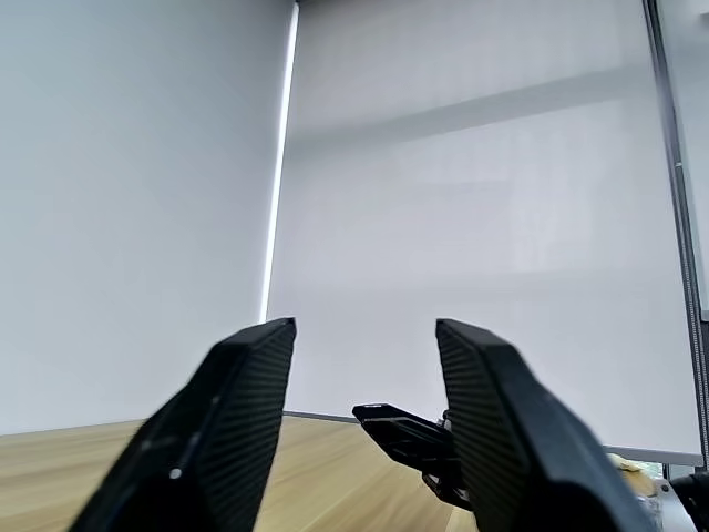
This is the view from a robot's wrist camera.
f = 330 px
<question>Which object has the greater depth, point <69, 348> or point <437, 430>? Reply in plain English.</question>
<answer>The farther one is point <69, 348>.</answer>
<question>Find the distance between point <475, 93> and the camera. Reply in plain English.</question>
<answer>It's roughly 92.9 cm from the lens.</answer>
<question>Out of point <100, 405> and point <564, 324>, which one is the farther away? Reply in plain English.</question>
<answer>It's point <564, 324>.</answer>
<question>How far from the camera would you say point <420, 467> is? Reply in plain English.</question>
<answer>It's 24.3 cm away.</answer>
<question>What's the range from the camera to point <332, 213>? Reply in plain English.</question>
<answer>It's about 102.1 cm away.</answer>
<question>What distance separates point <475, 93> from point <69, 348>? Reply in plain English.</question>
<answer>It's about 110.8 cm.</answer>
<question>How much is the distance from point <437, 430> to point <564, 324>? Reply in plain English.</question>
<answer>Straight line: 66.7 cm.</answer>
